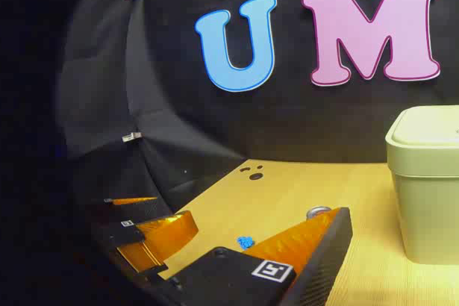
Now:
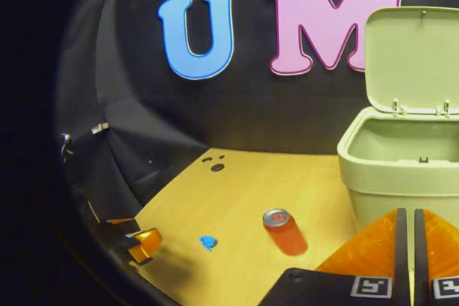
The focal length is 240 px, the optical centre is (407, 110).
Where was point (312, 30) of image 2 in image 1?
[349, 43]
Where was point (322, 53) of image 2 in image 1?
[359, 64]
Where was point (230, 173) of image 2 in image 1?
[268, 181]
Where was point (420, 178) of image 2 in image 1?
out of view
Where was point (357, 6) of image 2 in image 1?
[390, 19]
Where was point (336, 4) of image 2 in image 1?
[370, 19]
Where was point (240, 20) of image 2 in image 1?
[280, 35]
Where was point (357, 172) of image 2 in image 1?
[404, 156]
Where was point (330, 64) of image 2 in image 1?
[367, 74]
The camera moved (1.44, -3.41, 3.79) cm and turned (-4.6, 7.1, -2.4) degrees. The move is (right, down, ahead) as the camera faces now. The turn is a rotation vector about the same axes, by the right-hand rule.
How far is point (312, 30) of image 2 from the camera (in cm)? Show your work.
In image 1: (349, 43)
Lens distortion: too large to triangulate
Depth ≈ 50.9 cm
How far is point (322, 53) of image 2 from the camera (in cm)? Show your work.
In image 1: (359, 64)
Lens distortion: too large to triangulate
Depth ≈ 54.3 cm
